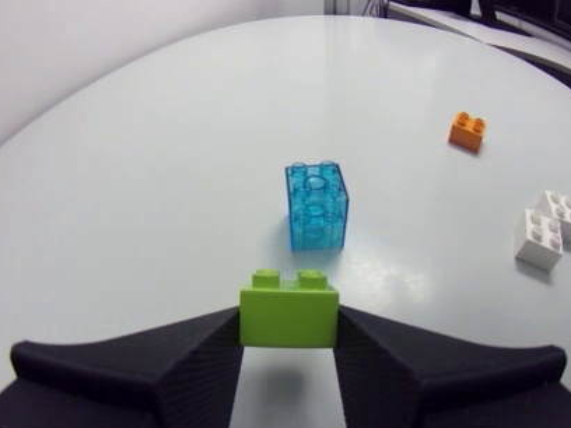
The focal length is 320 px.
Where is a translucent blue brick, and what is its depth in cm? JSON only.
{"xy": [315, 182], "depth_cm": 16.8}
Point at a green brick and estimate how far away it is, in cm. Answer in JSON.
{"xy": [287, 307], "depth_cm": 10.2}
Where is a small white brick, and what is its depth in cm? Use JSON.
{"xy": [539, 231], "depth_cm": 15.6}
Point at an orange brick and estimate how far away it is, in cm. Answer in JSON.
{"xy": [466, 127], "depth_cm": 24.4}
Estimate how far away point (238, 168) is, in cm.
24.4
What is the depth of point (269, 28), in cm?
60.1
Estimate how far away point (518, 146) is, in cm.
26.0
